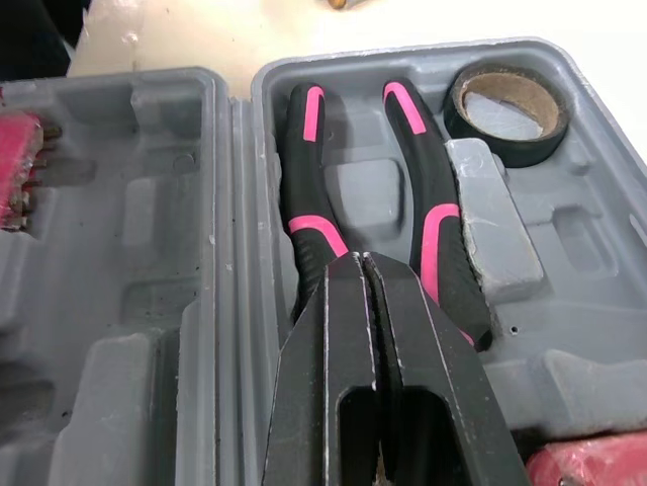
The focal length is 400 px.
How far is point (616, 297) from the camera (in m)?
0.107
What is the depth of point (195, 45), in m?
0.182
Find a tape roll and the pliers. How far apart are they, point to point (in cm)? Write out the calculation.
Tape roll: pixel (522, 88), depth ≈ 14.0 cm
Pliers: pixel (439, 260), depth ≈ 10.4 cm
Gap in the image plane ≈ 7.2 cm
Depth gap = 14.0 - 10.4 = 3.6 cm
Straight-line distance = sqrt(gap in the image plane^2 + depth gap^2) = sqrt(7.2^2 + 3.6^2) = 8.0 cm
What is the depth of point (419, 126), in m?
0.129
